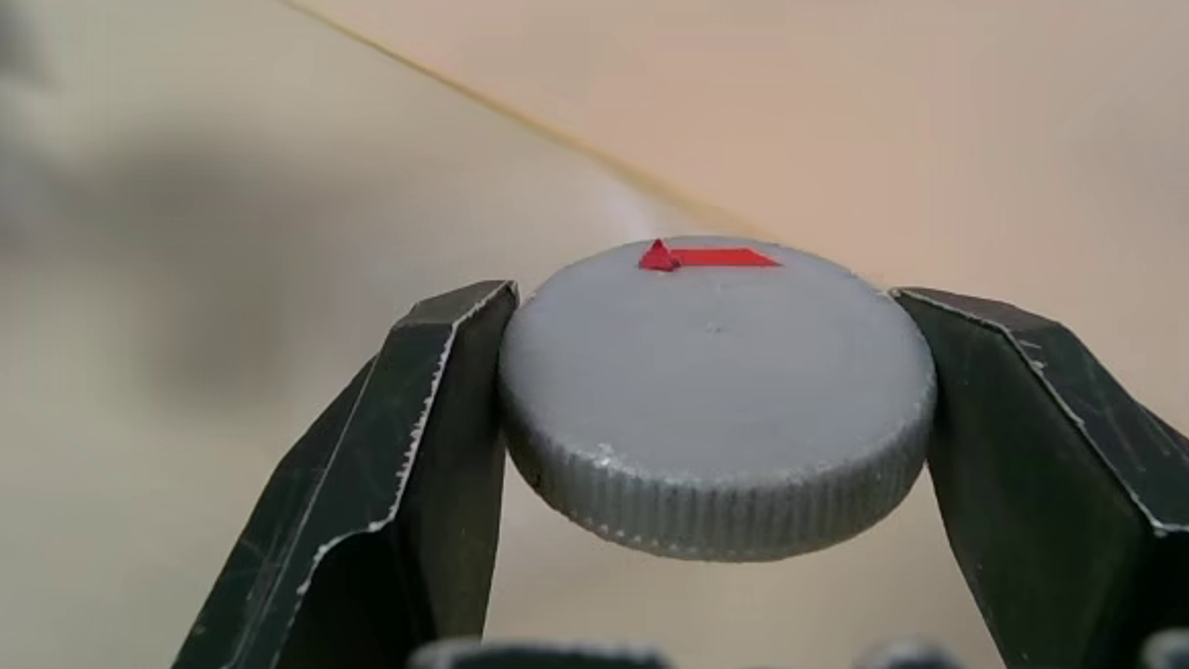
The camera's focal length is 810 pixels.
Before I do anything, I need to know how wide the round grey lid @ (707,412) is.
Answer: ~1.7 in
